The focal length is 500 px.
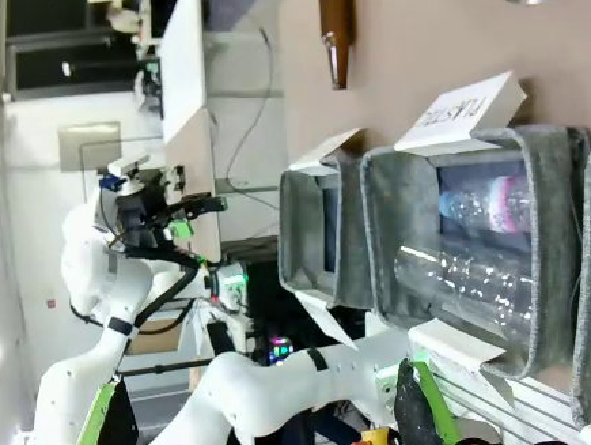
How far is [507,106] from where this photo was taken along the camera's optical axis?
40.9 centimetres

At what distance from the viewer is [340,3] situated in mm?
739

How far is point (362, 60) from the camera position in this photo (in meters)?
0.779

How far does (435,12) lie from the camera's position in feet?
1.937

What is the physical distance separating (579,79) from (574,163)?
9.5cm

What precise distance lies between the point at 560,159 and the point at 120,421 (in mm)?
366

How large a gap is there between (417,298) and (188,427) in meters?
0.462

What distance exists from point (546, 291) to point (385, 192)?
282 millimetres

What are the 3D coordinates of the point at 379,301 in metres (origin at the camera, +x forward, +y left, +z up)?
(0.628, -0.110, -0.099)

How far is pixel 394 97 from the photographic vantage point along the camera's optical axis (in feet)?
2.328

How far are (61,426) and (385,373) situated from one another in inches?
22.44

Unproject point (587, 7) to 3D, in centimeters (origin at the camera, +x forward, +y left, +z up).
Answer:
(36.5, -26.7, 19.7)

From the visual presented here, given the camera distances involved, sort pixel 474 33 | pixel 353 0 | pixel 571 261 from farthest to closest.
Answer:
pixel 353 0 → pixel 474 33 → pixel 571 261

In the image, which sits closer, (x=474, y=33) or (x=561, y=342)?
(x=561, y=342)

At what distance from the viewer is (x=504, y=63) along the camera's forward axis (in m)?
0.496

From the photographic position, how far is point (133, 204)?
715 millimetres

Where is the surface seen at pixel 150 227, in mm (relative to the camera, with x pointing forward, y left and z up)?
(725, 218, -6)

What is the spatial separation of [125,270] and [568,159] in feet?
2.209

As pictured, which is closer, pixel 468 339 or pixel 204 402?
pixel 468 339

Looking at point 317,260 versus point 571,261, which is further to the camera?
point 317,260

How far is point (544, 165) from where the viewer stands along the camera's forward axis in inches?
13.71

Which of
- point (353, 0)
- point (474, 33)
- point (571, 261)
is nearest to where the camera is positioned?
point (571, 261)

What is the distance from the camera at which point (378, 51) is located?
28.62 inches
